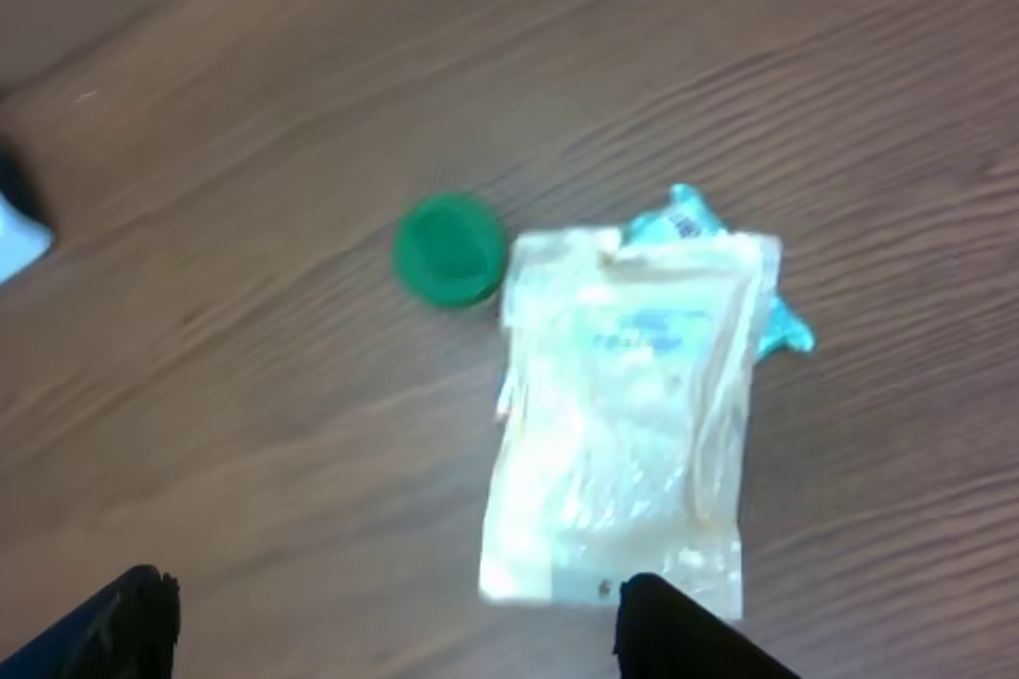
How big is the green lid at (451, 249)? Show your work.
True span ≈ 6.4 cm
Edge pixels: (451, 195), (451, 306)
Span in pixels = 306 - 195 = 111 px
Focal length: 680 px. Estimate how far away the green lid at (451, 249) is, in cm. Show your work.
Distance = focal length * true span / span in pixels = 680 * 6.4 / 111 = 39.2 cm
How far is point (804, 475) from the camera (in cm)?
40.4
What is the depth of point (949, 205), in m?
0.40
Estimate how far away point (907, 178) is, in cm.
40.3
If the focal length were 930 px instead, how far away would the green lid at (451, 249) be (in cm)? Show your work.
Distance = focal length * true span / span in pixels = 930 * 6.4 / 111 = 53.6 cm
